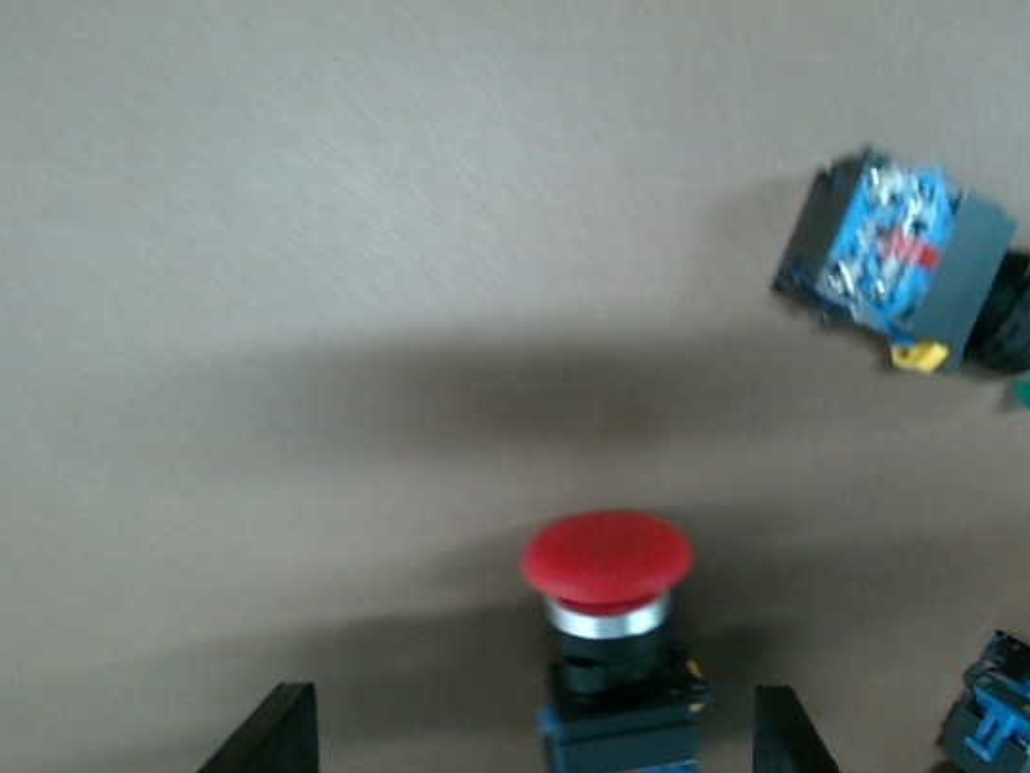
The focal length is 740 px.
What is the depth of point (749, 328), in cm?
18.9
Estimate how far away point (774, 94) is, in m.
0.180
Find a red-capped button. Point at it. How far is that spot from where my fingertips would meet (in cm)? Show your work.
Where the fingertips would meet: pixel (537, 701), depth ~ 16.4 cm
Red-capped button: pixel (602, 561), depth ~ 16.9 cm
Ahead = object depth - fingertip depth = 16.9 - 16.4 = 0.5 cm
Right of the fingertips ~ 1.4 cm
Down from the fingertips ~ -3.0 cm
Distance = sqrt(ahead**2 + right**2 + down**2) = sqrt(0.5**2 + 1.4**2 + (-3.0)**2) = 3.3 cm
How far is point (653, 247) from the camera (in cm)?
18.2
